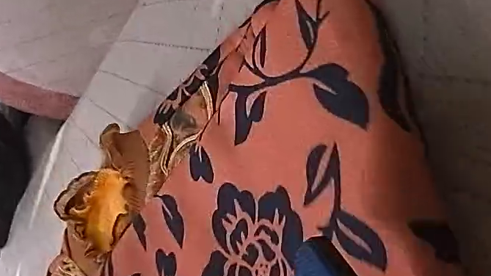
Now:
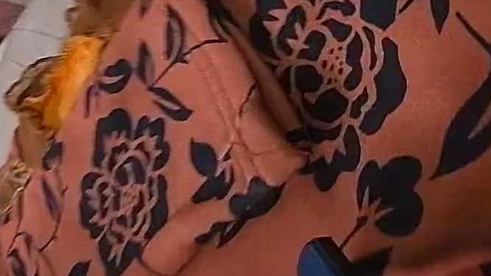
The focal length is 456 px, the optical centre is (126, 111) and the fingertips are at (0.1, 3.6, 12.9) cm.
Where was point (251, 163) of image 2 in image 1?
out of view
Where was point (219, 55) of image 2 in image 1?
[193, 235]
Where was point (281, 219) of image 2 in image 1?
out of view
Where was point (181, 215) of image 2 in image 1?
out of view
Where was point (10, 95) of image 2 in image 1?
[59, 203]
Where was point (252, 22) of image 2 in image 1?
[214, 216]
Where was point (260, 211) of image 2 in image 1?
out of view
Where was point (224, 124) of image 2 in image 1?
out of view
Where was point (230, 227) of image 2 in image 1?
out of view
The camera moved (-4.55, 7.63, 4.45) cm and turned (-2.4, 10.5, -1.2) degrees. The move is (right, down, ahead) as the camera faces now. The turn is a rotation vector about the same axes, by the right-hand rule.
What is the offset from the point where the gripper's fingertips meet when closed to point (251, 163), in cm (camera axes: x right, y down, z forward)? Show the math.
Match in image 1: out of view, so can't triangulate
Depth by eye ≈ 14.9 cm
Right of the camera = (x - centre x) * depth / focal length = (251 - 126) * 14.9 / 456 = 4.1 cm
Down from the camera = (y - centre y) * depth / focal length = (163 - 111) * 14.9 / 456 = 1.7 cm
Offset = (right, down, depth) - fingertips = (4.1, 1.7, 14.9) - (0.1, 3.6, 12.9) = (4.0, -1.9, 2.0) cm
Between the fingers? no
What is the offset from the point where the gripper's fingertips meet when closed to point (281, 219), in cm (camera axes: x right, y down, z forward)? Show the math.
Match in image 1: out of view, so can't triangulate
Depth by eye ≈ 14.6 cm
Right of the camera ≈ 5.3 cm
Down from the camera ≈ 3.7 cm
Offset = (right, down, depth) - fingertips = (5.3, 3.7, 14.6) - (0.1, 3.6, 12.9) = (5.2, 0.1, 1.7) cm
Between the fingers? no
